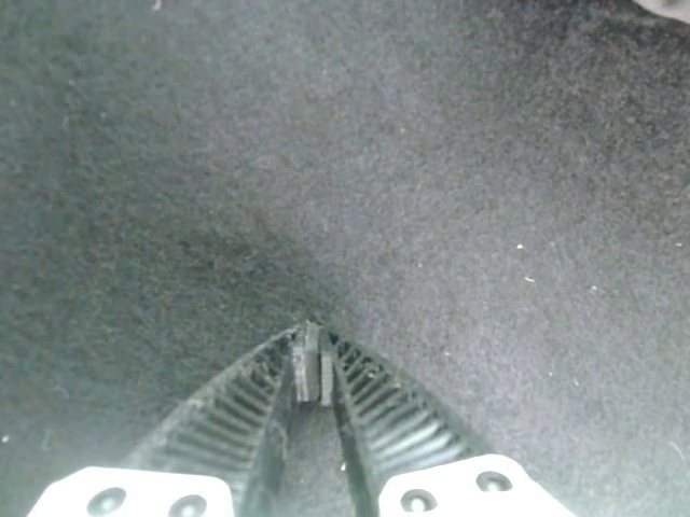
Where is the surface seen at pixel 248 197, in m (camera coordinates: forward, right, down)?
(0.163, -0.037, -0.021)

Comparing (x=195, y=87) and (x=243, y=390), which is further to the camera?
(x=195, y=87)

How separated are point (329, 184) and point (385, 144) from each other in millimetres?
25

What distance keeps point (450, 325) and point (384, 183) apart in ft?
0.182

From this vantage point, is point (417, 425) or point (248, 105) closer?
point (417, 425)

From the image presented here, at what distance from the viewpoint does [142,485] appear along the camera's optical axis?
0.071m

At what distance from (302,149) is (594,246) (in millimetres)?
113

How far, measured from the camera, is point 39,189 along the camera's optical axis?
0.489 ft

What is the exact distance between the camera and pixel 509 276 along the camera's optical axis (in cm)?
17.6

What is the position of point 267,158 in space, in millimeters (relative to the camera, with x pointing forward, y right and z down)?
(164, -31, -34)

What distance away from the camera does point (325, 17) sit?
167mm

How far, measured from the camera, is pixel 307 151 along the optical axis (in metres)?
0.167

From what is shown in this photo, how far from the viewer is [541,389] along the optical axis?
0.176m

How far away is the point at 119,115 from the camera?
0.516ft

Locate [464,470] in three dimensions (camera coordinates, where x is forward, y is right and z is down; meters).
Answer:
(0.077, 0.017, 0.033)

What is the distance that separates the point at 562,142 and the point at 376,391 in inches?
5.09

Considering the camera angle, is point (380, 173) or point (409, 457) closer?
point (409, 457)

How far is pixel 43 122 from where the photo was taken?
0.153 meters

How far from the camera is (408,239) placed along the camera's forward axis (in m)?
0.172

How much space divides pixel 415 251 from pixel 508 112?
0.203ft

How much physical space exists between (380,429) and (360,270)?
83mm
